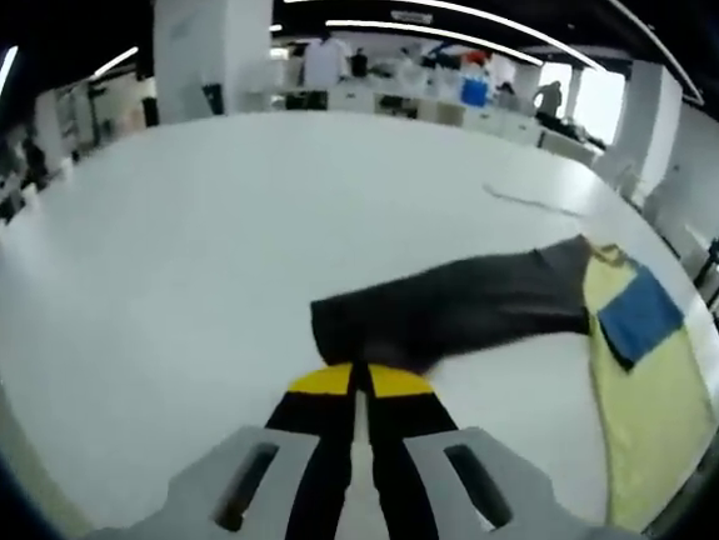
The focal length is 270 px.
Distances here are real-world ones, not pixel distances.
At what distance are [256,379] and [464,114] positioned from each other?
236.5 cm

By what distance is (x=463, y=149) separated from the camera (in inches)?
24.81

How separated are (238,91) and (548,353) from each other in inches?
108.11

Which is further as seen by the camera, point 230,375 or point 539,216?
point 539,216

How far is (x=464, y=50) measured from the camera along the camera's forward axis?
13.763 ft

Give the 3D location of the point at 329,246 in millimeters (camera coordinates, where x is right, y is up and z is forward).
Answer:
(-32, 25, 285)

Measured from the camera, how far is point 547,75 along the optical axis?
11.882ft

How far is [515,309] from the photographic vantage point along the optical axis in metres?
0.216

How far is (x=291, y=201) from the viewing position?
1.160 feet

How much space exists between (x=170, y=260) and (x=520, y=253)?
0.426 m

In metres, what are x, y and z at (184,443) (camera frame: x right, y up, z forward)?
(-0.118, -0.121, 0.123)

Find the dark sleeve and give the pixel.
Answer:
[448,310]

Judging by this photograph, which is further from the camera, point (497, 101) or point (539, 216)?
point (497, 101)

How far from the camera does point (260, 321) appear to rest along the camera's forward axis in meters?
0.208

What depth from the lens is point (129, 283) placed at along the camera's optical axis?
0.219 meters

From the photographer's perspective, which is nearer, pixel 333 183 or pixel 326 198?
pixel 326 198

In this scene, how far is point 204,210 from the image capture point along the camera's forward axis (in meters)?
0.332

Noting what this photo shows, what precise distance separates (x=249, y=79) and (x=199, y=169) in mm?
2377
